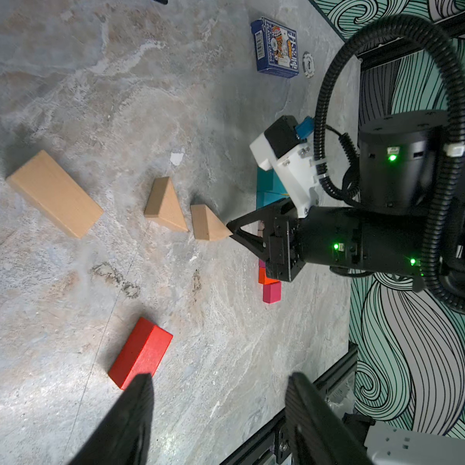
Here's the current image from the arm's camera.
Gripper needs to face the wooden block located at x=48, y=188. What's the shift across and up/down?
Move 12.3 cm to the left and 3.2 cm up.
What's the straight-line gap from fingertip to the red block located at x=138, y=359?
Something like 17.8 cm.
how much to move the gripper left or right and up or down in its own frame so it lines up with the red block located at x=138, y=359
Aligning the claw with the red block located at x=138, y=359 in gripper coordinates takes 7.4 cm to the left and 11.9 cm down.
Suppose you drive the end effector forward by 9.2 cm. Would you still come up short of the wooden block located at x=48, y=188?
Yes.
